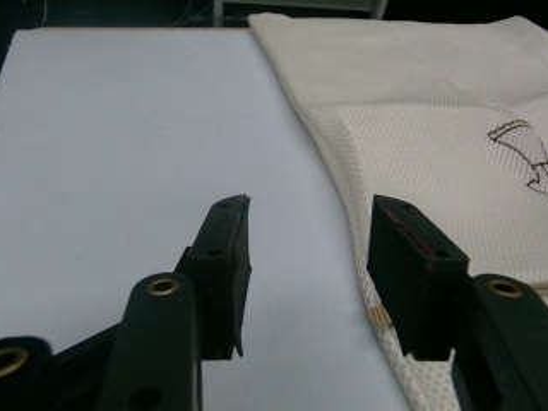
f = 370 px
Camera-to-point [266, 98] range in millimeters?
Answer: 334
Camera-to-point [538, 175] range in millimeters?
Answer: 306
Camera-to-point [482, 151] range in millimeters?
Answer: 318
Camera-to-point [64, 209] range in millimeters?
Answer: 223
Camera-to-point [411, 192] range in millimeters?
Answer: 269
